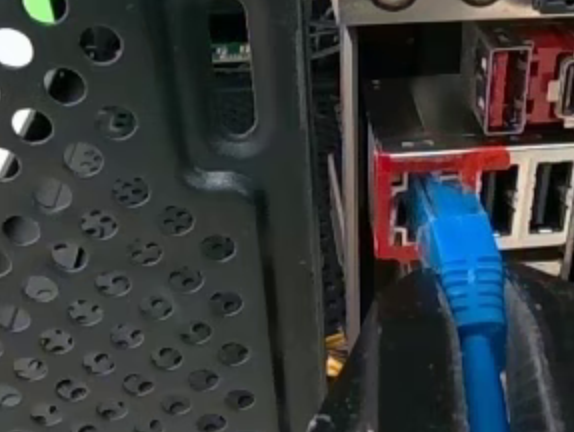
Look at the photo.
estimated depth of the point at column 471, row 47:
125 millimetres
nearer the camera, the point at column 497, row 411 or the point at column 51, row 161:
the point at column 497, row 411
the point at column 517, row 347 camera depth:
78 millimetres
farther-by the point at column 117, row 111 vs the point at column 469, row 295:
29 millimetres
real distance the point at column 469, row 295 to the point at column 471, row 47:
52 millimetres
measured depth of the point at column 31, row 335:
138 millimetres
